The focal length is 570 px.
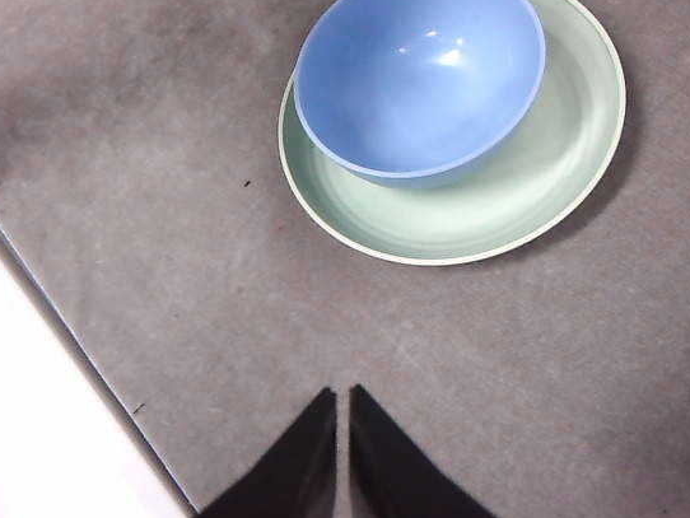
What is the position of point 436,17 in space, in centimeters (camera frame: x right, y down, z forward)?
(5.5, -14.8, 35.5)

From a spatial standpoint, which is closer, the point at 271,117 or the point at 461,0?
the point at 461,0

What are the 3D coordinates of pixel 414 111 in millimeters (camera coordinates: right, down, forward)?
(44, -94, 366)

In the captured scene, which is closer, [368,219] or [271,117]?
[368,219]

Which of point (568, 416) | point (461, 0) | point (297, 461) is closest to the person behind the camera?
point (297, 461)

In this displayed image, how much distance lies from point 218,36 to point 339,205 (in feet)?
0.60

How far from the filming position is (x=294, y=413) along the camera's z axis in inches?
12.95

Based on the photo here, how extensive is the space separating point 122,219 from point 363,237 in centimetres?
18.0

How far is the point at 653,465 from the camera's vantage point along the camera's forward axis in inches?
10.85

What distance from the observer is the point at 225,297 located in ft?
1.20

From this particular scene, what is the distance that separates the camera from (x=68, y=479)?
0.35m

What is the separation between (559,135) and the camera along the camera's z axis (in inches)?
13.14

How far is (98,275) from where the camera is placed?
1.292 ft

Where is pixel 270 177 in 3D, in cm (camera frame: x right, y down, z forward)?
(-5.0, -5.5, 38.8)

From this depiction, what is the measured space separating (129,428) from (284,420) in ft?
0.33

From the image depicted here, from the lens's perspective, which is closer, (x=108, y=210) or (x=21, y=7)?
(x=108, y=210)

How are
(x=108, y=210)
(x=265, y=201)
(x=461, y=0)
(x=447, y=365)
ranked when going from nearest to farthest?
(x=447, y=365), (x=461, y=0), (x=265, y=201), (x=108, y=210)

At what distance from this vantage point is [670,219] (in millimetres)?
312

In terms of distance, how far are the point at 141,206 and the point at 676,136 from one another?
340mm

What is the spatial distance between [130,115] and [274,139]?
122 millimetres

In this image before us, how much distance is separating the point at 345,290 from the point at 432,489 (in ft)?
0.88

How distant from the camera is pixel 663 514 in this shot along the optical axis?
26.8 centimetres

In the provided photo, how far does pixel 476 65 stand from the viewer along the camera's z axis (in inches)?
14.04
